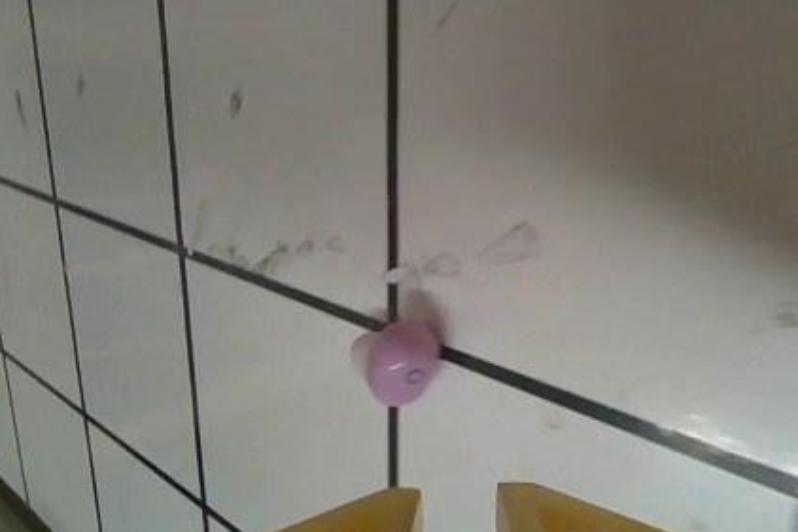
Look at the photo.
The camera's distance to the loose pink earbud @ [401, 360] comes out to 17cm.
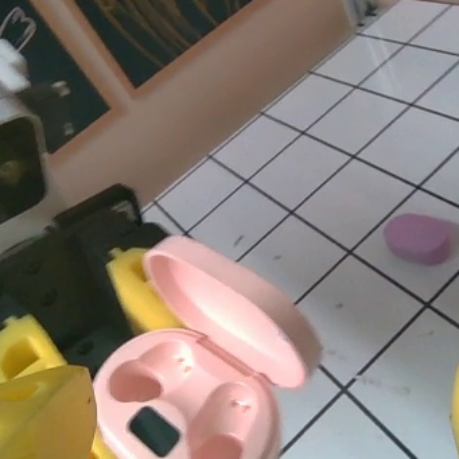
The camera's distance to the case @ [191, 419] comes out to 14cm.
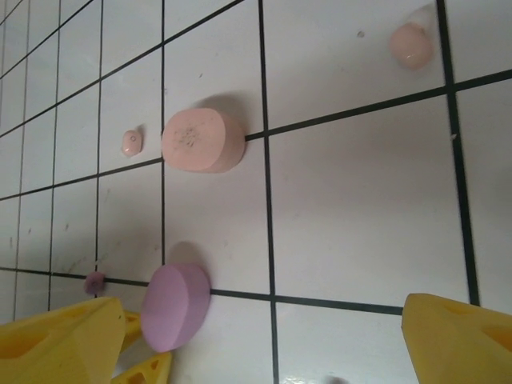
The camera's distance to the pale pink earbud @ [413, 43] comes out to 14cm.
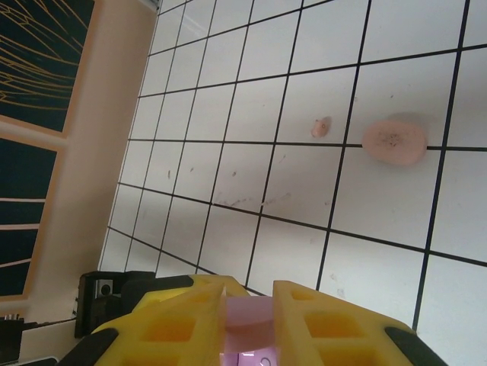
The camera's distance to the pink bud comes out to 36cm.
